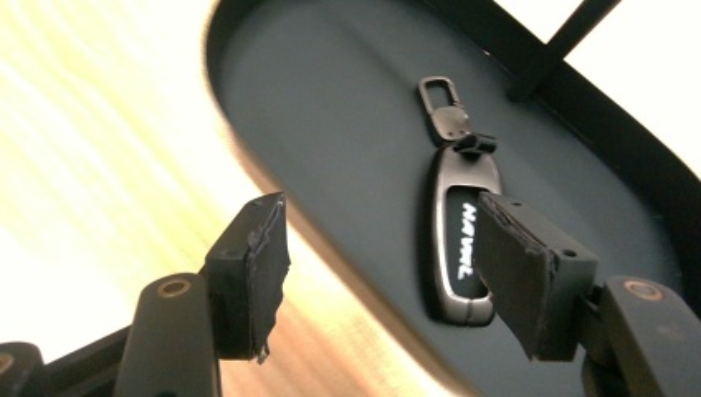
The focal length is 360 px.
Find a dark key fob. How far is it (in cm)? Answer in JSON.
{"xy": [465, 172], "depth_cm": 17.8}
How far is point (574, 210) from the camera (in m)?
0.20
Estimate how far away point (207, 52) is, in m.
0.19
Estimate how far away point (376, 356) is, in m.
0.17
